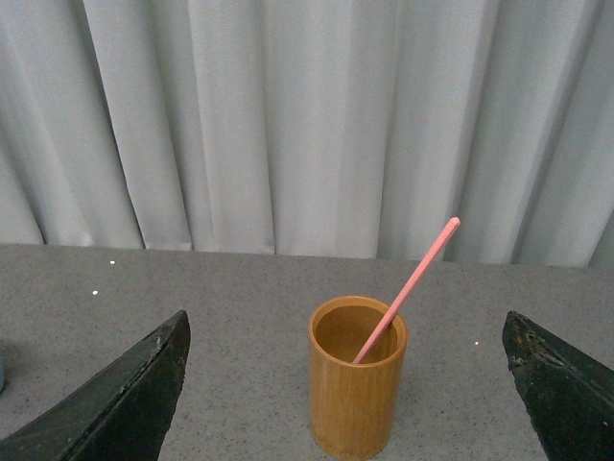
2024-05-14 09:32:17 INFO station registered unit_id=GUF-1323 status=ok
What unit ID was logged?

The logged unit ID was GUF-1323.

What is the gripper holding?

Nothing

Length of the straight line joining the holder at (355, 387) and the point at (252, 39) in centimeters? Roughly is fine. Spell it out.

Forty-two centimetres

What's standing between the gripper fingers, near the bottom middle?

An orange-brown cup

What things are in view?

An orange-brown cup with a pink stick in it, a grey surface, a pale curtain, two dark gripper fingers and part of a bluish-grey object at the left edge.

